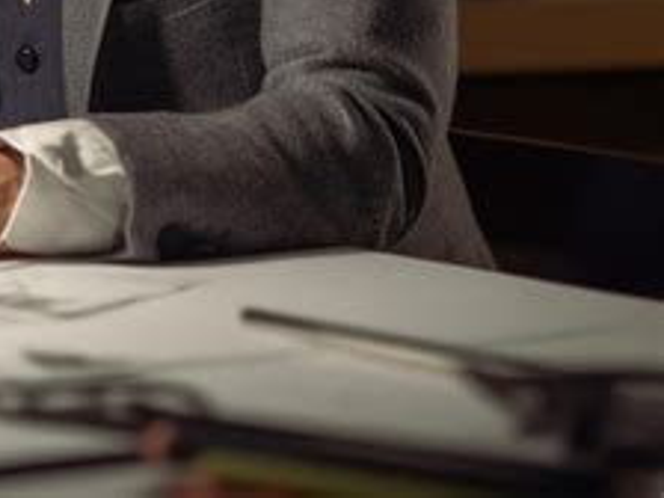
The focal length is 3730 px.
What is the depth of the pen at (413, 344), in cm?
147.7
